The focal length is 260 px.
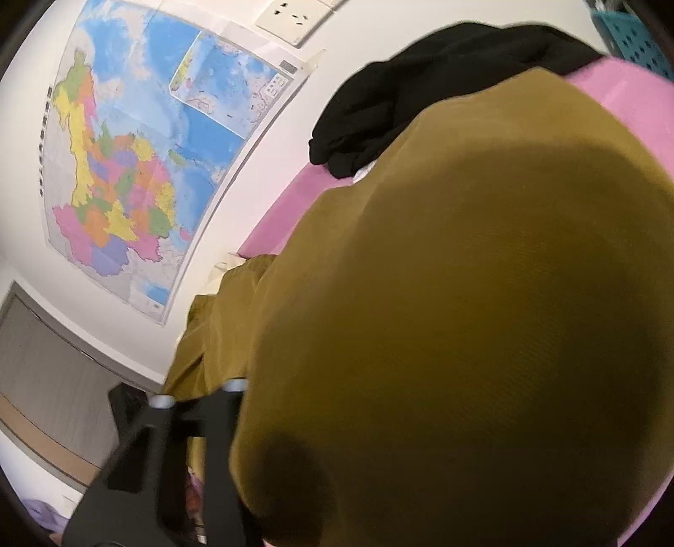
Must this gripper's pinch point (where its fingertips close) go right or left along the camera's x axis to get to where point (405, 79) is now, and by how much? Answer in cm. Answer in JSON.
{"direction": "right", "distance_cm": 7.5}

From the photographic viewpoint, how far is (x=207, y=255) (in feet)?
1.914

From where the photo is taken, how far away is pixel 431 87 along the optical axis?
204mm

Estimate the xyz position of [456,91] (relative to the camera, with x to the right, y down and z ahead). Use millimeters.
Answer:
(112, -175, 180)

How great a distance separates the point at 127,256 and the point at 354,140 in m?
0.708

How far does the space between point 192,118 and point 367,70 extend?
33.3 centimetres

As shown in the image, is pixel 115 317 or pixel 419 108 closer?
pixel 419 108

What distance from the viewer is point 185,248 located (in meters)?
0.572

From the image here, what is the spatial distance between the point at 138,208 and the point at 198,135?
0.853ft

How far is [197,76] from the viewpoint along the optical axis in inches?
12.09

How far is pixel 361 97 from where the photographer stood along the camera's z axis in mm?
257

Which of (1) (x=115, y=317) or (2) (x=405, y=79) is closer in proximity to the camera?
(2) (x=405, y=79)

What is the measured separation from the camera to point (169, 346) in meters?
0.927

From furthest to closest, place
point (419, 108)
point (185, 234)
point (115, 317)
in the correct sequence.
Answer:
1. point (115, 317)
2. point (185, 234)
3. point (419, 108)

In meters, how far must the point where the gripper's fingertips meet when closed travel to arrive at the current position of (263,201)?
0.426

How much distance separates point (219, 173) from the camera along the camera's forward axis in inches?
17.39

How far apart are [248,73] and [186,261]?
0.478 m

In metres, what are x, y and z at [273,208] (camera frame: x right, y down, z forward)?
(-0.125, -0.134, 0.488)

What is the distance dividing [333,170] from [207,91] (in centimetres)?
28.3

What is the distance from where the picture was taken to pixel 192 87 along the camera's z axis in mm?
319

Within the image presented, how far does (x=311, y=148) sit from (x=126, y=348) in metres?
1.370

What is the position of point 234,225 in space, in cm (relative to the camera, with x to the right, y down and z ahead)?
(-22.0, -11.0, 52.4)

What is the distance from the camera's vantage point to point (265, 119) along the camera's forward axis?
14.78 inches

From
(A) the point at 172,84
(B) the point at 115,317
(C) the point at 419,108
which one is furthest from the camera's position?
(B) the point at 115,317

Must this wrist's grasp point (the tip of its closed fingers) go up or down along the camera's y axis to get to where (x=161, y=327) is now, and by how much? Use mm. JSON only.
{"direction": "down", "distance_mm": 160}

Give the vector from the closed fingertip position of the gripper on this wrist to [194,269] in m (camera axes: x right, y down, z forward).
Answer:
(-0.376, -0.056, 0.489)
